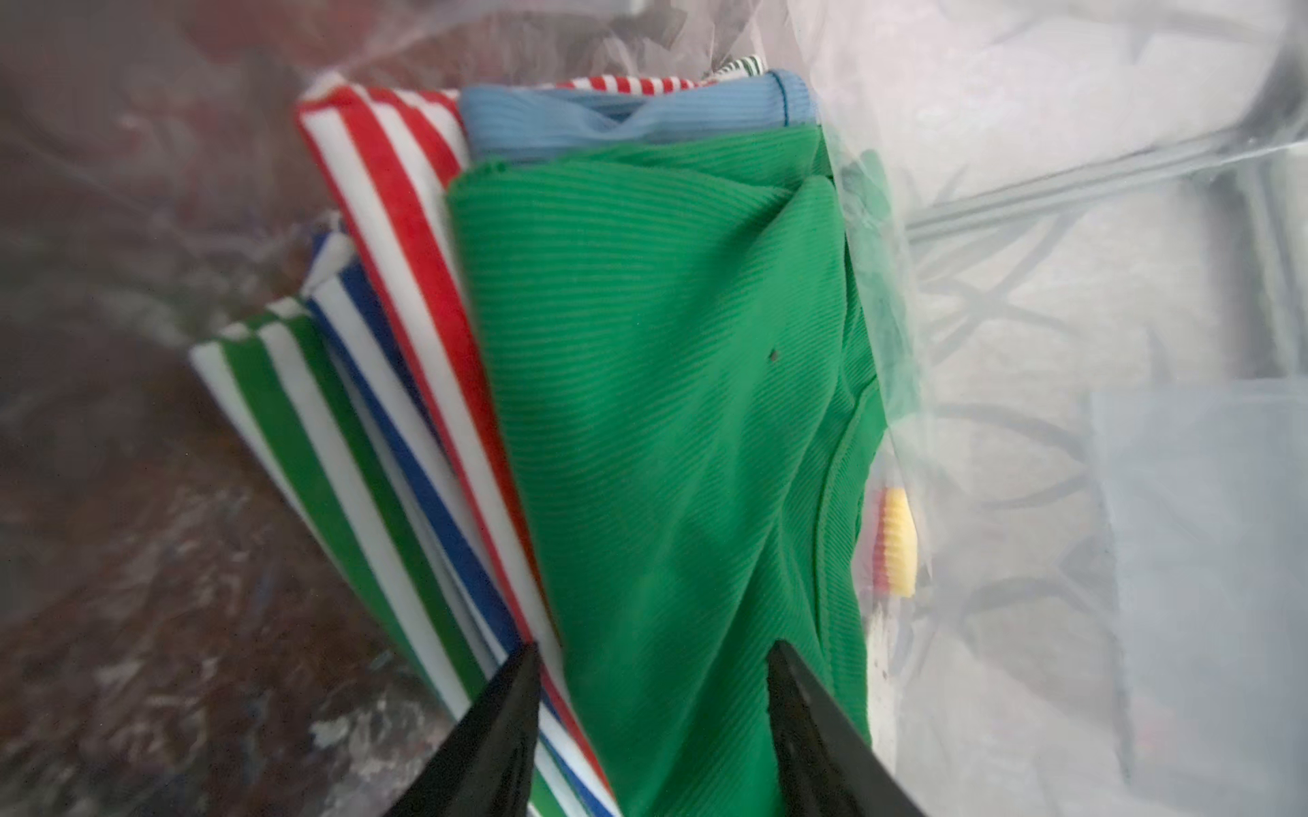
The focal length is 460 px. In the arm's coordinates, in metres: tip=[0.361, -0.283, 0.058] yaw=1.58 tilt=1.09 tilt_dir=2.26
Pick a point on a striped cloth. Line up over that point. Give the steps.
Striped cloth: pixel (302, 421)
Going straight down, the gripper lands at: (644, 663)
Gap right in the picture ≈ -0.053 m
Gap up in the picture ≈ 0.045 m
Picture right, in the arm's axes = (cos(yaw), sin(yaw)) = (cos(1.58), sin(1.58)) = (-0.009, 1.000)
Picture up, in the arm's axes = (-sin(yaw), cos(yaw)) = (-1.000, -0.009)
Move = gap right × picture right + gap up × picture up = -0.053 × (-0.009, 1.000) + 0.045 × (-1.000, -0.009) = (-0.045, -0.053) m
New position = tip + move = (0.361, -0.283) + (-0.045, -0.053) = (0.316, -0.336) m
Distance to move = √((-0.045)² + (-0.053)²) = 0.070 m
Lined up before moving (within 0.02 m)? 0.070 ≥ 0.02, so no
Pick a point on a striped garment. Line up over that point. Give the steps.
Striped garment: pixel (383, 137)
Going straight down, the gripper lands at: (644, 663)
Gap right in the picture ≈ -0.054 m
Gap up in the picture ≈ 0.082 m
Picture right, in the arm's axes = (cos(yaw), sin(yaw)) = (cos(1.58), sin(1.58)) = (-0.009, 1.000)
Picture up, in the arm's axes = (-sin(yaw), cos(yaw)) = (-1.000, -0.009)
Move = gap right × picture right + gap up × picture up = -0.054 × (-0.009, 1.000) + 0.082 × (-1.000, -0.009) = (-0.082, -0.055) m
New position = tip + move = (0.361, -0.283) + (-0.082, -0.055) = (0.279, -0.338) m
Distance to move = √((-0.082)² + (-0.055)²) = 0.099 m
Lined up before moving (within 0.02 m)? 0.099 ≥ 0.02, so no
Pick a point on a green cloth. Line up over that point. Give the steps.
Green cloth: pixel (670, 313)
Going straight down, the gripper lands at: (644, 663)
Gap right in the picture ≈ -0.005 m (measured in the arm's xy plane; from this camera angle, the point appears right of the landing spot)
Gap up in the picture ≈ 0.067 m
Picture right, in the arm's axes = (cos(yaw), sin(yaw)) = (cos(1.58), sin(1.58)) = (-0.009, 1.000)
Picture up, in the arm's axes = (-sin(yaw), cos(yaw)) = (-1.000, -0.009)
Move = gap right × picture right + gap up × picture up = -0.005 × (-0.009, 1.000) + 0.067 × (-1.000, -0.009) = (-0.067, -0.006) m
New position = tip + move = (0.361, -0.283) + (-0.067, -0.006) = (0.294, -0.289) m
Distance to move = √((-0.067)² + (-0.006)²) = 0.067 m
Lined up before moving (within 0.02 m)? 0.067 ≥ 0.02, so no
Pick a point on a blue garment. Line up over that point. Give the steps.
Blue garment: pixel (524, 126)
Going straight down, the gripper lands at: (644, 663)
Gap right in the picture ≈ -0.035 m
Gap up in the picture ≈ 0.092 m
Picture right, in the arm's axes = (cos(yaw), sin(yaw)) = (cos(1.58), sin(1.58)) = (-0.009, 1.000)
Picture up, in the arm's axes = (-sin(yaw), cos(yaw)) = (-1.000, -0.009)
Move = gap right × picture right + gap up × picture up = -0.035 × (-0.009, 1.000) + 0.092 × (-1.000, -0.009) = (-0.092, -0.036) m
New position = tip + move = (0.361, -0.283) + (-0.092, -0.036) = (0.269, -0.319) m
Distance to move = √((-0.092)² + (-0.036)²) = 0.099 m
Lined up before moving (within 0.02 m)? 0.099 ≥ 0.02, so no
